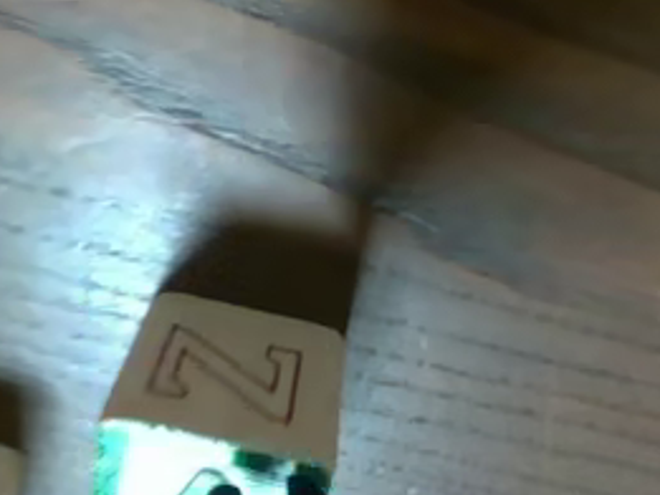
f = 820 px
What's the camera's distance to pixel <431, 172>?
It's about 4.5 inches away.
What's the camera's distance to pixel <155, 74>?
It's about 4.3 inches away.
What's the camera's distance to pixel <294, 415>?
It's about 4.2 inches away.
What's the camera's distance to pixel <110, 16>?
It's about 4.1 inches away.
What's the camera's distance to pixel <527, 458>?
It's about 5.3 inches away.
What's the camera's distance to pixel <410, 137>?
It's about 4.4 inches away.
